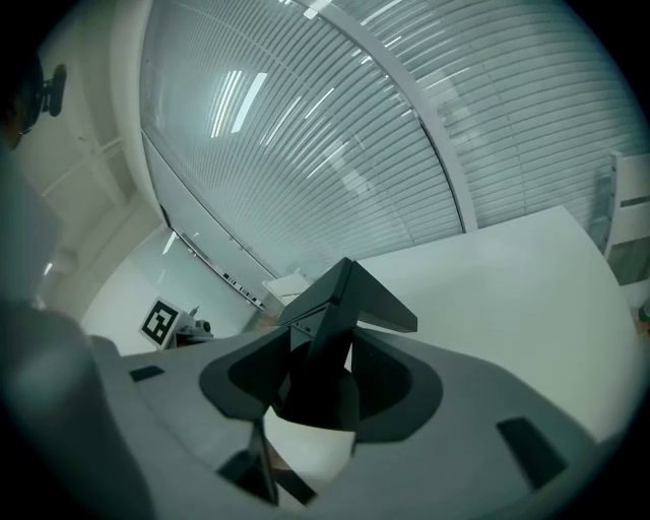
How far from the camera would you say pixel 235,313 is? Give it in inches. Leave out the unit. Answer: 97.7
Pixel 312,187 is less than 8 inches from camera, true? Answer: No.
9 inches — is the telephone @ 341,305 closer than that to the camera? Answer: Yes.
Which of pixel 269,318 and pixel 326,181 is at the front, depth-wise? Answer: pixel 326,181
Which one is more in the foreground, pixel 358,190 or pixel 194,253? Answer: pixel 358,190
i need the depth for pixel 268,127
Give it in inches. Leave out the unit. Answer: 14.1
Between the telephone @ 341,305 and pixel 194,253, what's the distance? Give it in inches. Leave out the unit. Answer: 125.3
